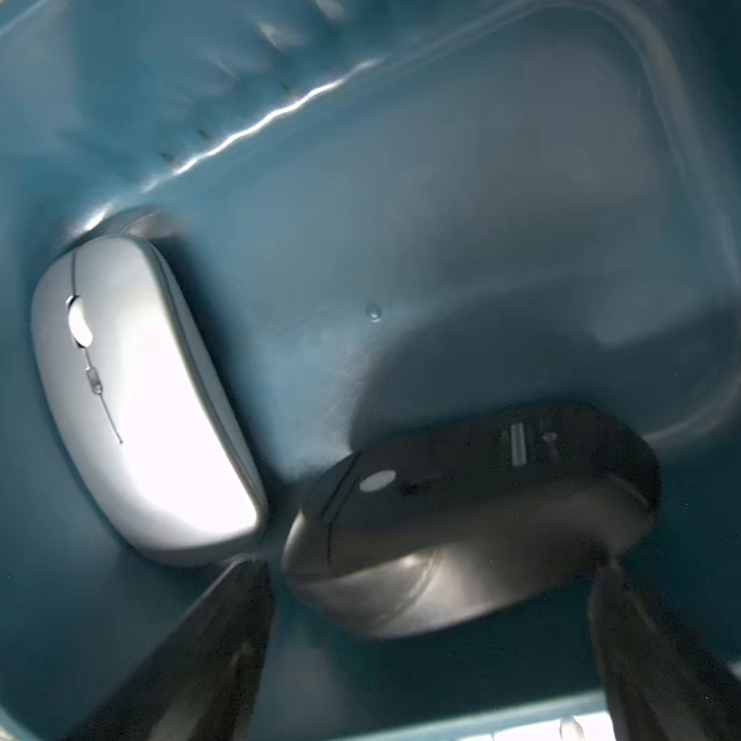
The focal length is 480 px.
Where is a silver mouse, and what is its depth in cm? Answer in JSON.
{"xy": [152, 435], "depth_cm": 14.8}
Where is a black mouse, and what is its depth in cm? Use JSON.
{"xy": [402, 576], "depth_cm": 10.9}
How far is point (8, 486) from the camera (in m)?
0.131
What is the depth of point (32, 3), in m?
0.091
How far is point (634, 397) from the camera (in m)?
0.146
